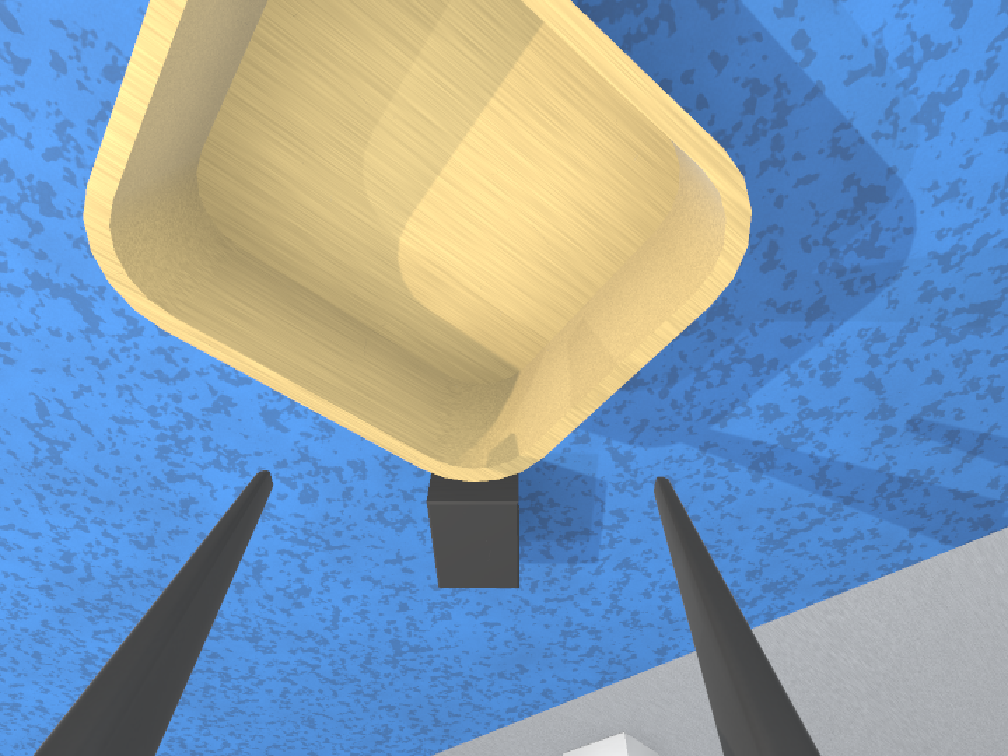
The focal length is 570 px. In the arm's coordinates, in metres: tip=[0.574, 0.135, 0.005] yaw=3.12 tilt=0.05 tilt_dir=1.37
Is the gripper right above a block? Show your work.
Block: at (475, 532)
Going straight down, the gripper lands at: (479, 328)
Gap right in the picture ≈ -0.001 m
Gap up in the picture ≈ -0.085 m
Picture right, in the arm's axes = (cos(yaw), sin(yaw)) = (cos(3.12), sin(3.12)) = (-1.000, 0.022)
Picture up, in the arm's axes = (-sin(yaw), cos(yaw)) = (-0.022, -1.000)
Move = gap right · picture right + gap up · picture up = -0.001 · (-1.000, 0.022) + (-0.085) · (-0.022, -1.000) = (0.003, 0.085) m
New position = tip + move = (0.574, 0.135) + (0.003, 0.085) = (0.577, 0.220) m
Length of the move = √(0.003² + 0.085²) = 0.085 m
Lined up (within 0.02 m)? 0.085 ≥ 0.02, so no
